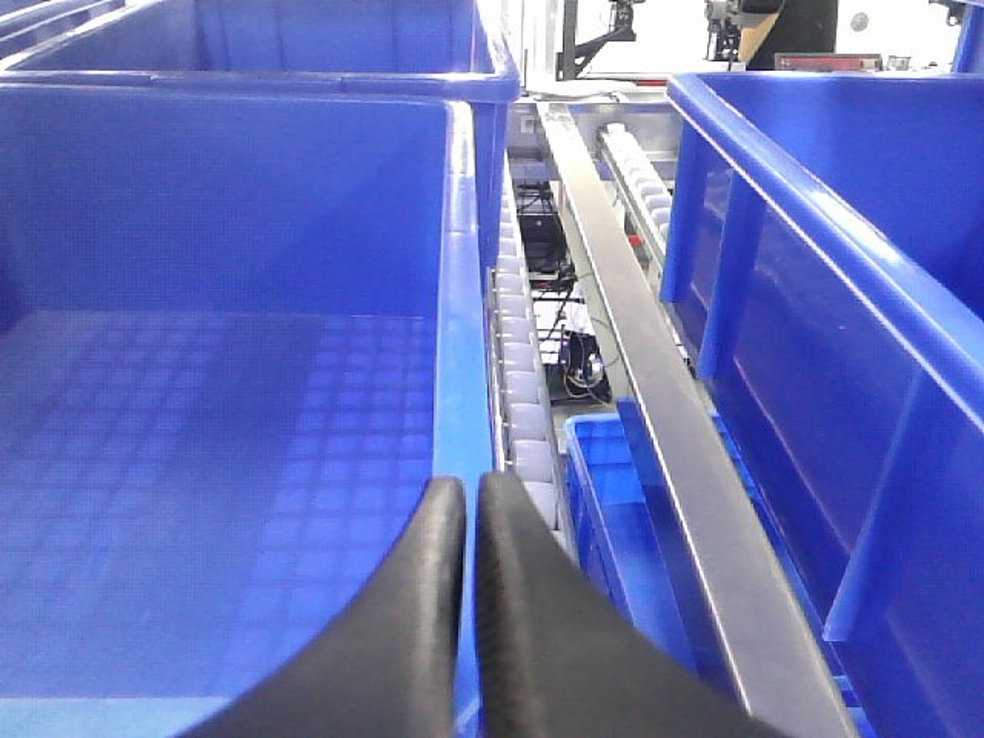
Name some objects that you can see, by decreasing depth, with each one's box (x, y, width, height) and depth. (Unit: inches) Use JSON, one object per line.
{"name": "blue plastic bin", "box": [6, 0, 514, 268], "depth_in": 37.2}
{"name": "blue plastic bin", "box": [0, 85, 492, 651], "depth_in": 21.2}
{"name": "metal roller track", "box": [487, 168, 88, 387], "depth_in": 18.3}
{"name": "blue plastic bin", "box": [663, 74, 321, 662], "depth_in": 13.5}
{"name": "metal roller track", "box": [538, 103, 318, 635], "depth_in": 11.3}

